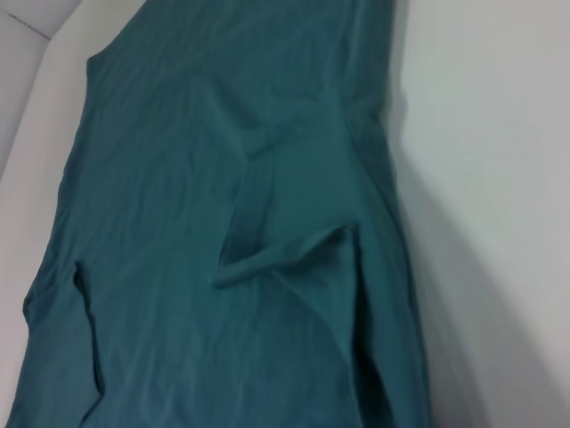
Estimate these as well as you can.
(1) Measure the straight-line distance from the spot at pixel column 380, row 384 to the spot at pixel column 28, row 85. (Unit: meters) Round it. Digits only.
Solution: 1.12
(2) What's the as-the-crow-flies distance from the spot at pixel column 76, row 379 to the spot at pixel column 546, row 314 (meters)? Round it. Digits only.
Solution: 0.39
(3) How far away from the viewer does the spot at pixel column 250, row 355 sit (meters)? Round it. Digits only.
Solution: 0.31
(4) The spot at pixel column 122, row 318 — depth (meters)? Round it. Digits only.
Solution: 0.45
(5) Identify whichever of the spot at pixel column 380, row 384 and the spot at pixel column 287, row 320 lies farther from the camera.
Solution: spot at pixel column 287, row 320
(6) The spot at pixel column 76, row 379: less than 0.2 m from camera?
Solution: no
